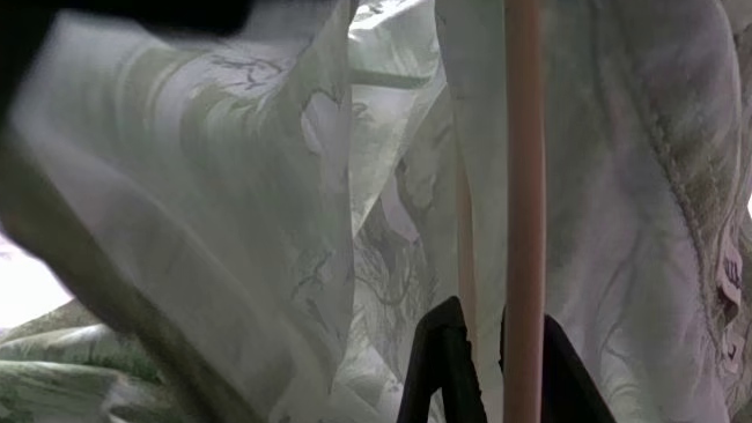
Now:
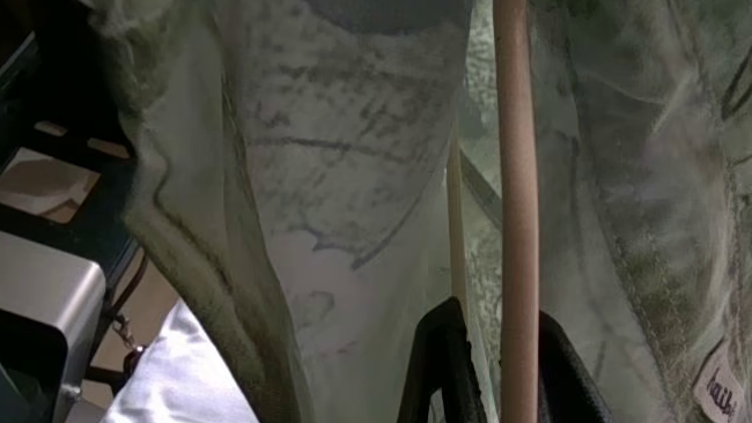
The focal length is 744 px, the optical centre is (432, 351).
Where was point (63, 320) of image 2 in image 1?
out of view
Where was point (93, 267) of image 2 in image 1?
out of view
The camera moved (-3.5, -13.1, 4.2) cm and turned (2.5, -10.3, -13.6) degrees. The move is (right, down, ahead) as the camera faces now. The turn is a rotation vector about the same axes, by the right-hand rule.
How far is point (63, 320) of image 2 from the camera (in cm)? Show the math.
In image 1: out of view, so can't triangulate
Depth by eye ≈ 45.6 cm
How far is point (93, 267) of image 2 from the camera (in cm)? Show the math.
In image 1: out of view, so can't triangulate
Depth by eye ≈ 47.8 cm
